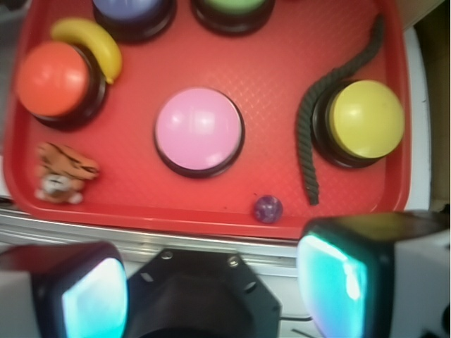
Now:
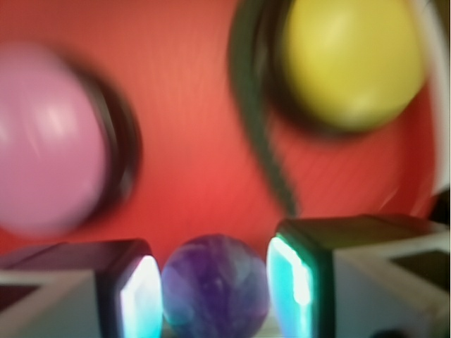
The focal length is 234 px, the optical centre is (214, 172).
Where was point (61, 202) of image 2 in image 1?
[210, 163]
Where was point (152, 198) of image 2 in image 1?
[239, 177]
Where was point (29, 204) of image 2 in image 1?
[194, 161]
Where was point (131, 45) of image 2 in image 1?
[247, 96]
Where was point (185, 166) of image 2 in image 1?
[261, 163]
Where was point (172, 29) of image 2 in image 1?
[269, 93]
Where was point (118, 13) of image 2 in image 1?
[243, 78]
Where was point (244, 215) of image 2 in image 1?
[286, 197]
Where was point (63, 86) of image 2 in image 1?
[226, 112]
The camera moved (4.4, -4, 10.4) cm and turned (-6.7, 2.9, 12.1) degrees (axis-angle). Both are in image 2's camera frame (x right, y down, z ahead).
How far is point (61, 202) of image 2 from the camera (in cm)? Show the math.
Same point in image 1: (210, 163)
Lens distortion: too large to triangulate
Estimated depth ≈ 8.9 cm
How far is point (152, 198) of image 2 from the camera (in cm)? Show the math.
Same point in image 1: (239, 177)
Lens distortion: small
Without the rotation = (239, 177) rotated by (6.7, -2.9, -12.1) degrees = (225, 146)
Shift in x = 225 - 152 = 73 px
Pixels from centre = 225 - 214 = 11 px
Depth = (focal length × move right - pixels from centre × move ahead) / shift = (234 × 4.4 - 11 × 10.4) / 73 = (1029.6 - 114.4) / 73 = 915.2 / 73 = 12.5 cm
